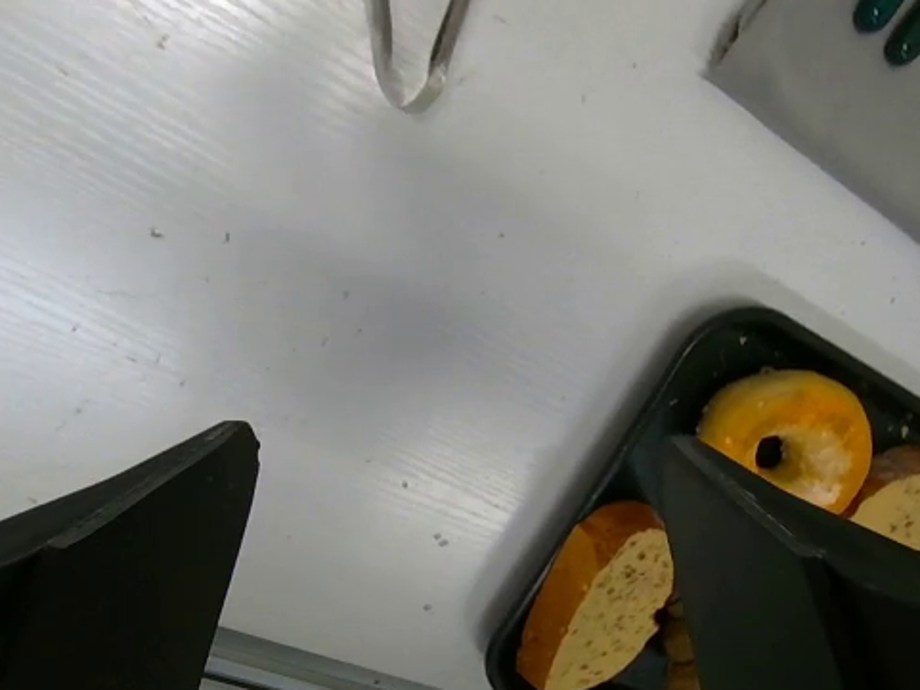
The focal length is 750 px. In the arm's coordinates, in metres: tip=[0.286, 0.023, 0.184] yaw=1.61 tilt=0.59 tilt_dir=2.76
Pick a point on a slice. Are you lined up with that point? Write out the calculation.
Slice: at (605, 589)
Spot straight below the gripper: (362, 261)
Error right in the image ~ 0.100 m
Error up in the image ~ -0.153 m
Image right, in the arm's axes = (cos(yaw), sin(yaw)) = (cos(1.61), sin(1.61)) = (-0.039, 0.999)
Image up, in the arm's axes = (-sin(yaw), cos(yaw)) = (-0.999, -0.039)
Move = error right * image right + error up * image up = 0.100 * (-0.039, 0.999) + (-0.153) * (-0.999, -0.039) = (0.149, 0.106) m
Goal = tip + move = (0.286, 0.023) + (0.149, 0.106) = (0.435, 0.129) m
Length of the move = sqrt(0.149**2 + 0.106**2) = 0.183 m
Lined up (within 0.02 m)? 0.183 >= 0.02, so no
